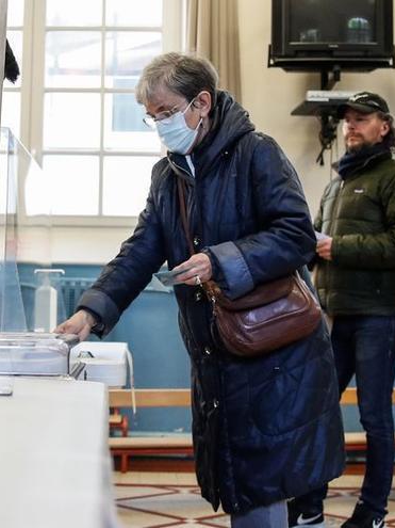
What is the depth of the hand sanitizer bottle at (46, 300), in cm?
315.6
